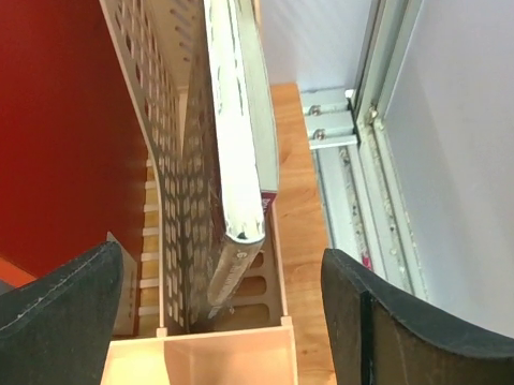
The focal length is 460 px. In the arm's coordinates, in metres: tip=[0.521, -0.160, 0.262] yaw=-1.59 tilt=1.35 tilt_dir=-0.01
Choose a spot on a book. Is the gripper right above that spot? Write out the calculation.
Book: pixel (224, 209)
Where the gripper would land: (254, 361)
Error right in the picture ≈ -0.002 m
Error up in the picture ≈ 0.029 m
Picture right, in the arm's axes = (cos(yaw), sin(yaw)) = (cos(-1.59), sin(-1.59)) = (-0.019, -1.000)
Picture up, in the arm's axes = (-sin(yaw), cos(yaw)) = (1.000, -0.019)
Move = error right * picture right + error up * picture up = -0.002 * (-0.019, -1.000) + 0.029 * (1.000, -0.019) = (0.029, 0.001) m
New position = tip + move = (0.521, -0.160) + (0.029, 0.001) = (0.550, -0.159) m
Distance to move = sqrt(0.029^2 + 0.001^2) = 0.029 m
Lined up (within 0.02 m)? 0.029 >= 0.02, so no
